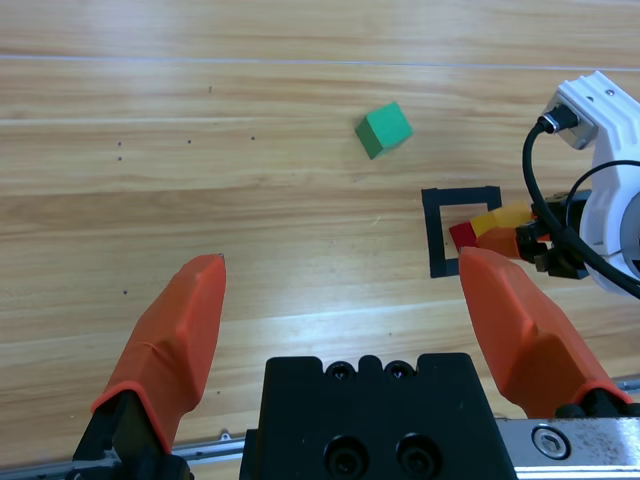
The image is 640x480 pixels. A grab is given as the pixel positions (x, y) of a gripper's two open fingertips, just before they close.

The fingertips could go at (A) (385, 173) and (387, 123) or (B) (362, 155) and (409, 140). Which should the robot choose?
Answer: B

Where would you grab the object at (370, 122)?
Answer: [[355, 106], [402, 166]]

